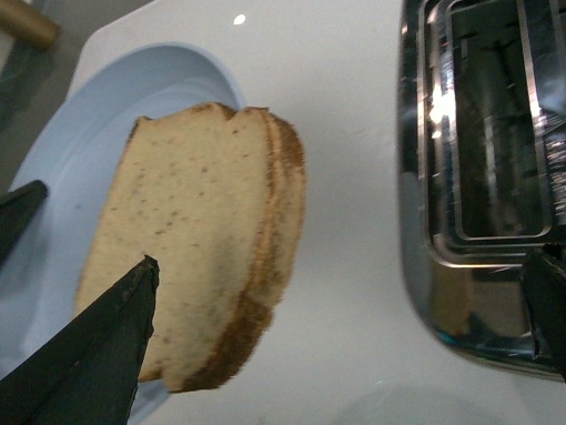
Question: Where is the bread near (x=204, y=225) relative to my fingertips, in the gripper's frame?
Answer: Left by 3.7 centimeters / down by 3.0 centimeters / forward by 5.2 centimeters

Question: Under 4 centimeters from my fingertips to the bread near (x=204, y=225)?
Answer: No

